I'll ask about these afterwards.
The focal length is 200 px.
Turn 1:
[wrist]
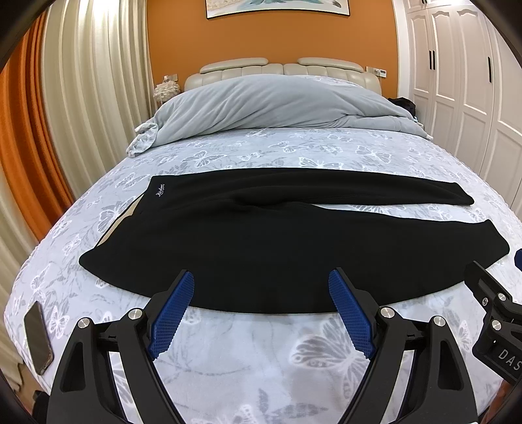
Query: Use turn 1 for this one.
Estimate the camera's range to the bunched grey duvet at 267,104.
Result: 78.4 cm
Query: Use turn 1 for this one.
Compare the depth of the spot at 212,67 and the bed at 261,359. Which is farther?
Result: The spot at 212,67
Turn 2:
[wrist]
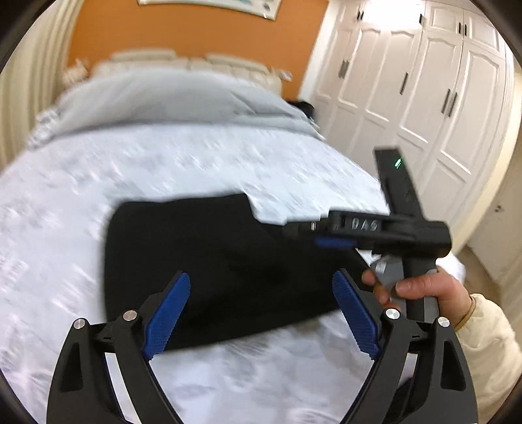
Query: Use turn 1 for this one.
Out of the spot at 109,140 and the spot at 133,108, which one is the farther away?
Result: The spot at 133,108
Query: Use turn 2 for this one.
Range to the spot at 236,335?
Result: 20.2 cm
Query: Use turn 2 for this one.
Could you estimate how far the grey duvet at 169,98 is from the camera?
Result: 67.1 cm
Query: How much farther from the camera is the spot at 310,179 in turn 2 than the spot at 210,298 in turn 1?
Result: 39.0 cm
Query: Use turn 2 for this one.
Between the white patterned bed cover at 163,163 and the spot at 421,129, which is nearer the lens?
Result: The white patterned bed cover at 163,163
